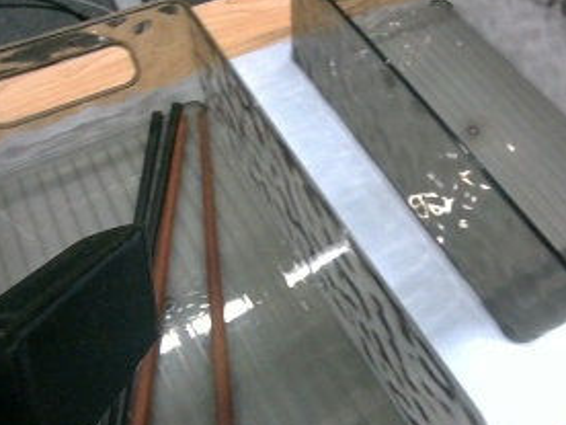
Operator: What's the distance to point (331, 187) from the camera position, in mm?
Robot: That's 277 millimeters.
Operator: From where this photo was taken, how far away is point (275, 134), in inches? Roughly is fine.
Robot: Estimated at 8 inches.
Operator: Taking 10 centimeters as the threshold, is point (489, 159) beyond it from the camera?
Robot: Yes.
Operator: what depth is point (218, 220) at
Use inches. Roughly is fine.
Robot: 10 inches or so.
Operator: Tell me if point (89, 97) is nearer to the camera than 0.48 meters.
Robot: Yes.
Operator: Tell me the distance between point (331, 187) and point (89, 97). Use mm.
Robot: 152 millimeters or so.
